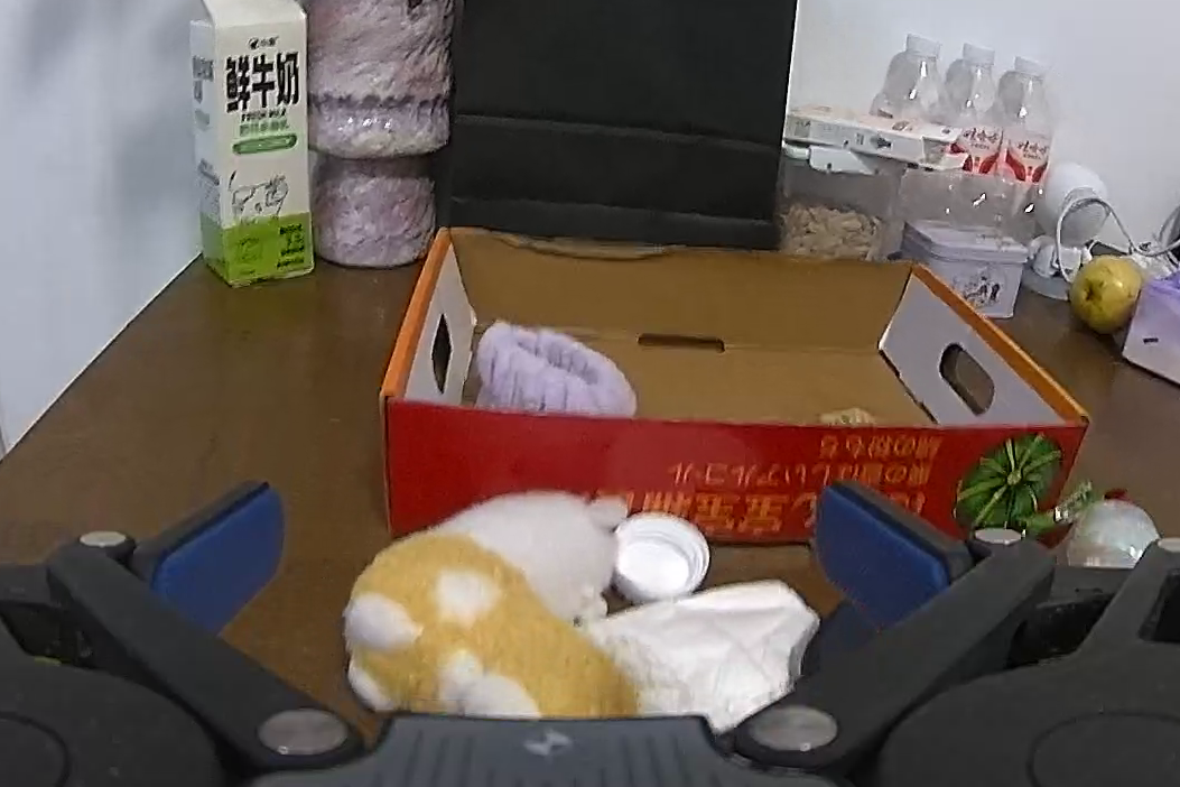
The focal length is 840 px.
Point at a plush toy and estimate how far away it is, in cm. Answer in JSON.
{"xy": [464, 614], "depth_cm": 23.6}
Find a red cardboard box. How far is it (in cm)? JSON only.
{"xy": [737, 351], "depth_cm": 55.5}
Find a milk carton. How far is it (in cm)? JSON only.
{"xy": [252, 28], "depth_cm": 54.6}
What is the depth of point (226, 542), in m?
0.115
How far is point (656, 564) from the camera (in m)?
0.320
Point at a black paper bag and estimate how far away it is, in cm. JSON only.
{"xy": [632, 8], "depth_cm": 59.6}
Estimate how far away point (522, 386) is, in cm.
38.6
